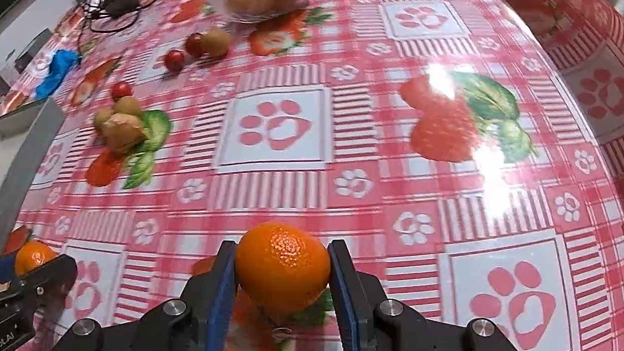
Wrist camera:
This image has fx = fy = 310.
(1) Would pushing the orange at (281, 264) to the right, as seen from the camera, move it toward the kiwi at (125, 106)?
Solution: No
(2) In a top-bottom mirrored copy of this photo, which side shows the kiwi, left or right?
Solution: Left
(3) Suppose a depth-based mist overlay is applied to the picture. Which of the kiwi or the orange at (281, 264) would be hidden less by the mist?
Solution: The orange
